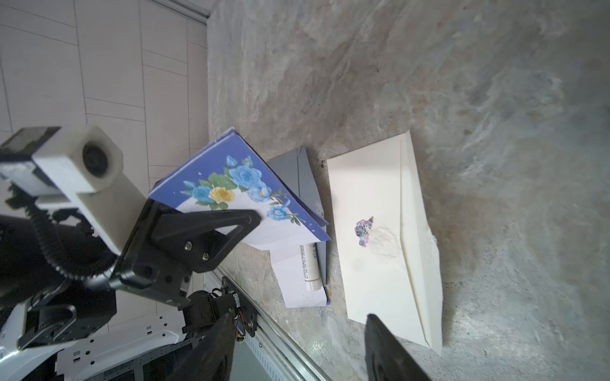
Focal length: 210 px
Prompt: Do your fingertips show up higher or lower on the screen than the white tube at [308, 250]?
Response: lower

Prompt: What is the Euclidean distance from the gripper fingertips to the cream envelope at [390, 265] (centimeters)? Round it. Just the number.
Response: 20

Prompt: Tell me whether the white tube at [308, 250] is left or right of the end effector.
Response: right

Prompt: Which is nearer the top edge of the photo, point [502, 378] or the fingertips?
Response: the fingertips

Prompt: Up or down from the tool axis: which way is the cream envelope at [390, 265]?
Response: down

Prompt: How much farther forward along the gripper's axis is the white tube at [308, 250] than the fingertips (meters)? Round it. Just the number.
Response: 0.21

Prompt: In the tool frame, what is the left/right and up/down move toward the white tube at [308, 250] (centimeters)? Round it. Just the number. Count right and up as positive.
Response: [3, -13]

